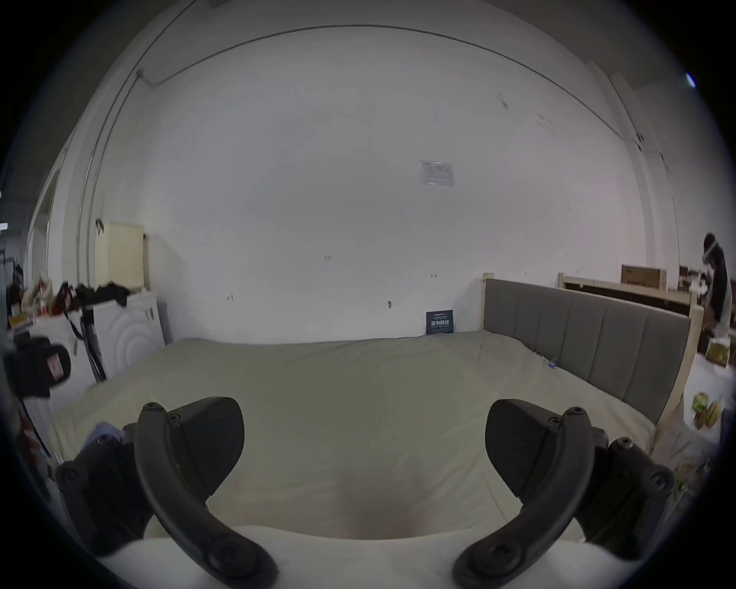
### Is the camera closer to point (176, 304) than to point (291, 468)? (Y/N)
N

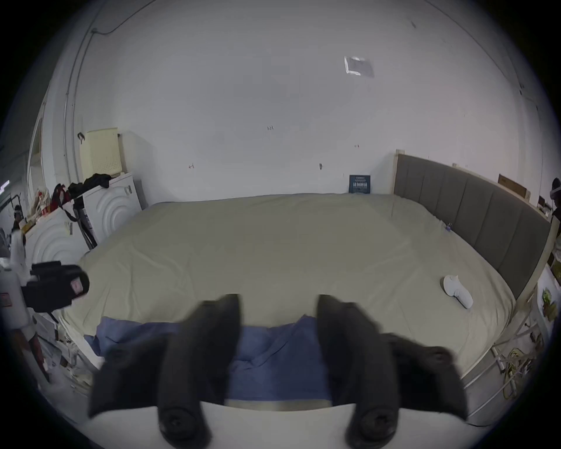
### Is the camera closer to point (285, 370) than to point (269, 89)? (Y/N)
Y

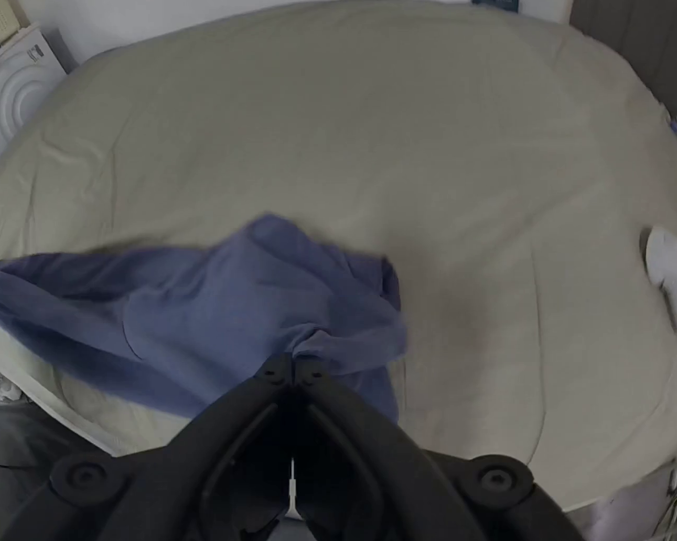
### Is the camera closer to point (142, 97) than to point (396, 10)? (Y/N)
Y

